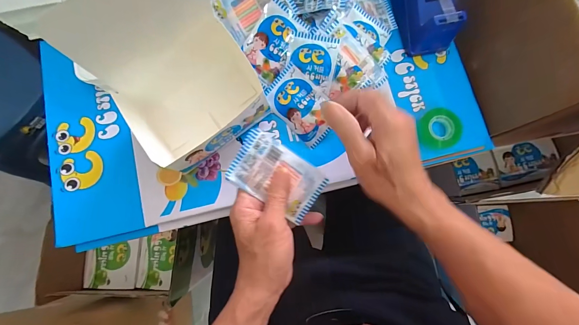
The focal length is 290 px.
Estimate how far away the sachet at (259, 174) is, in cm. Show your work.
Endpoints: (239, 149), (315, 201)
Real size ≈ 10.4 cm
Apparent size = √((315 - 239)² + (201 - 149)²) = 92 px
Depth = focal length · real size / apparent size = 290 · 10.4 / 92 = 32.8 cm
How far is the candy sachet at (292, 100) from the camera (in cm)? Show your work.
Endpoints: (271, 83), (327, 132)
Real size ≈ 10.0 cm
Apparent size = √((327 - 271)² + (132 - 83)²) = 74 px
Depth = focal length · real size / apparent size = 290 · 10.0 / 74 = 39.2 cm
